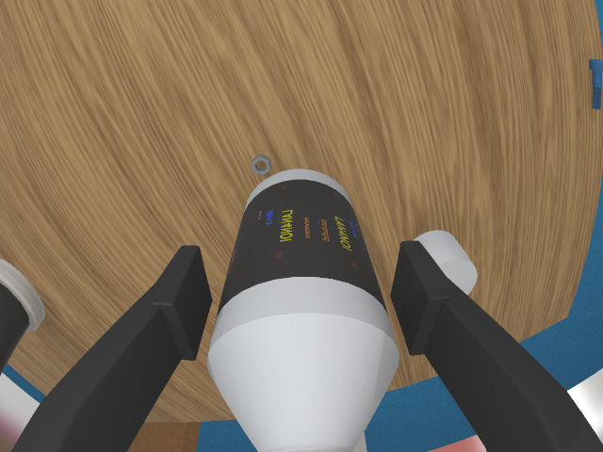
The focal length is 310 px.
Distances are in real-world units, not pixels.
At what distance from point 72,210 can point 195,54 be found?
0.140 m

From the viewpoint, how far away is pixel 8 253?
19.7 centimetres

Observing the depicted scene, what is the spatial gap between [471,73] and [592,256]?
2219mm

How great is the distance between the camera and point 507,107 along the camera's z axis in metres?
0.147

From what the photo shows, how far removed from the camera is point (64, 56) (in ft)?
0.405

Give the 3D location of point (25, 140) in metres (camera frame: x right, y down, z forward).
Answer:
(-0.190, -0.059, 0.147)

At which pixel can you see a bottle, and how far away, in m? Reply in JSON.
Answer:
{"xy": [301, 320], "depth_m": 0.079}

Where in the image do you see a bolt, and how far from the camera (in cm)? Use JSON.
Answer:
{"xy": [596, 82], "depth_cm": 12.3}

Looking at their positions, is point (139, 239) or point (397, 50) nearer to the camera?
point (397, 50)

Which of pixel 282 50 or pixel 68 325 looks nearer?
pixel 282 50

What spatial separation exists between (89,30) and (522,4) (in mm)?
245

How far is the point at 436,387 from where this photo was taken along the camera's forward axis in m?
2.009

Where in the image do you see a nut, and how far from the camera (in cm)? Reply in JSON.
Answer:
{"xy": [260, 169], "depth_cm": 16.5}

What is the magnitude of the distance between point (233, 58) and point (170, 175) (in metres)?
0.076

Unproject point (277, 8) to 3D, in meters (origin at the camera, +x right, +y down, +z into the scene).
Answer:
(-0.012, -0.105, 0.123)

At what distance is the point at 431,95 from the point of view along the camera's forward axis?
14.6 centimetres

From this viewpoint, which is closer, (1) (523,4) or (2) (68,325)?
(1) (523,4)

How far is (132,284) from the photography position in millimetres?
213

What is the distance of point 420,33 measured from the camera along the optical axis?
12.9 centimetres

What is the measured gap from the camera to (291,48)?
0.134m
